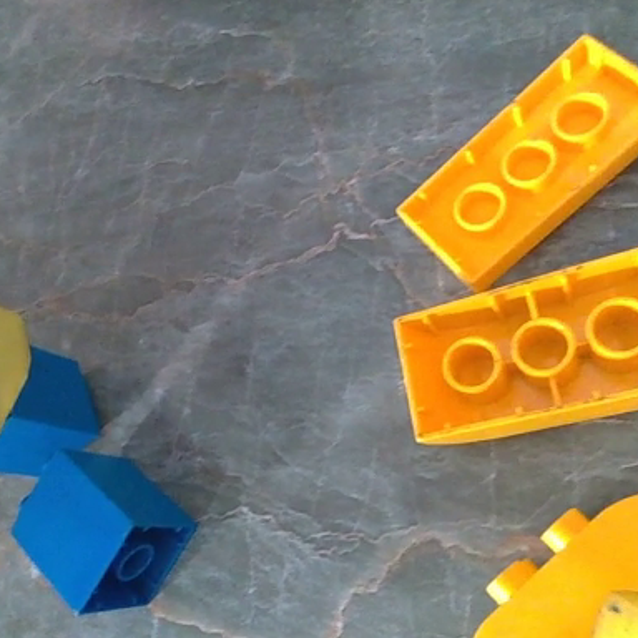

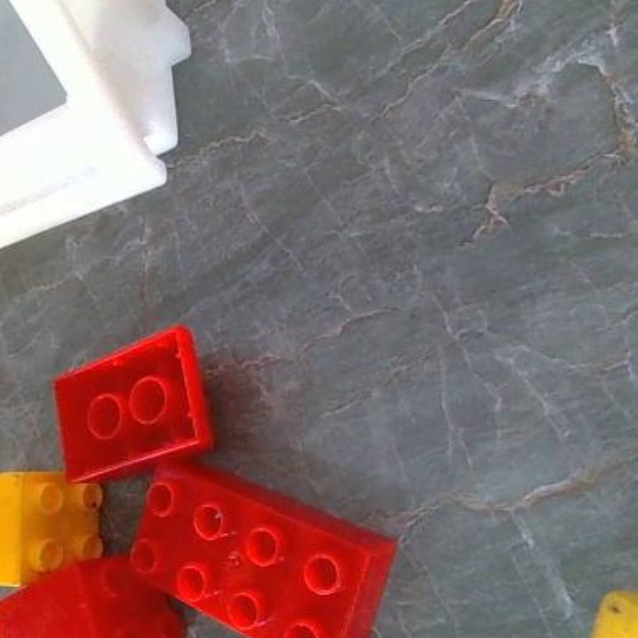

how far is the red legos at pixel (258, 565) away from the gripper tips 62 mm
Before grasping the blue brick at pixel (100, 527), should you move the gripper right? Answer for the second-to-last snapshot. no
